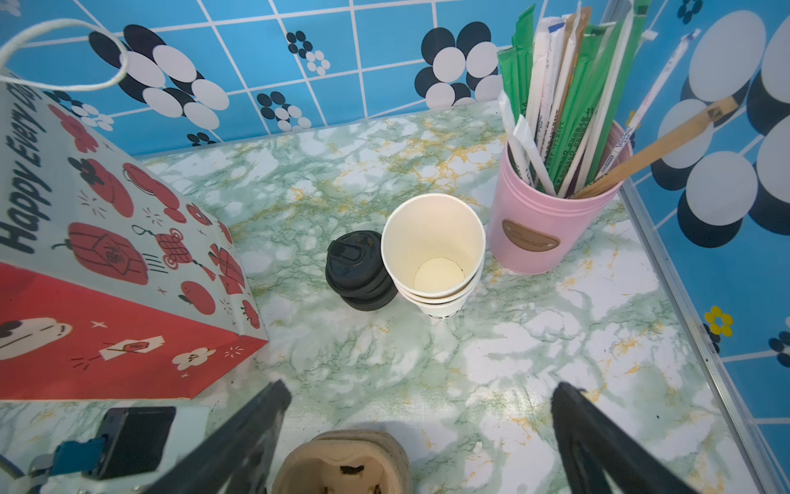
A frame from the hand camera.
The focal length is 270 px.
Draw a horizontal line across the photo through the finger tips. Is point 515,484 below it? Yes.
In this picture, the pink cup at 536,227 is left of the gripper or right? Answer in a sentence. To grasp the pink cup at 536,227, the jaws have to slide right.
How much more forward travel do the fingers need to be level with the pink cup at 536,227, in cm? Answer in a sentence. Only counting the approach direction, the pink cup at 536,227 is forward of the fingertip plane by 17.1 centimeters.
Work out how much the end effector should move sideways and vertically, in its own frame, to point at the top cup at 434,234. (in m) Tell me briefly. Move the gripper 0.022 meters right and 0.040 meters down.
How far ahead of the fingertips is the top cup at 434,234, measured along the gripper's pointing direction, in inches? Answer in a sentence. Measured along the approach axis, the fingertips are short of the top cup at 434,234 by 8.0 inches.
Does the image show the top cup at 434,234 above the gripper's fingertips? Yes.
